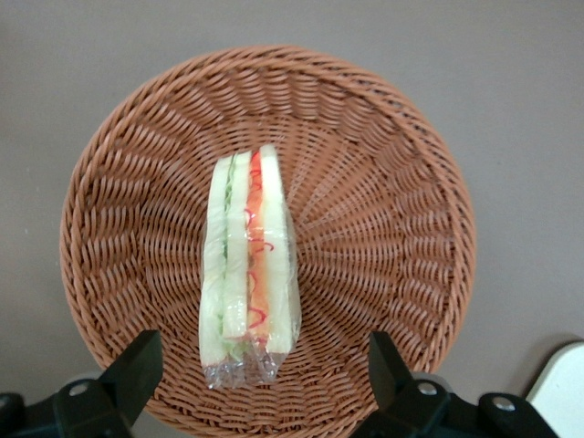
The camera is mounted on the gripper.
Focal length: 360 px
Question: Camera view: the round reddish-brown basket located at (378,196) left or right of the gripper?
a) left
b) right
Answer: b

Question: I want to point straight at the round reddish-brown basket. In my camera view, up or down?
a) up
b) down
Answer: a

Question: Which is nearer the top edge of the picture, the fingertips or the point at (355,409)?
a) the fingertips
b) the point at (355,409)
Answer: a

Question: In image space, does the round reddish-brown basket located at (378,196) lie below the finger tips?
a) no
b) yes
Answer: a

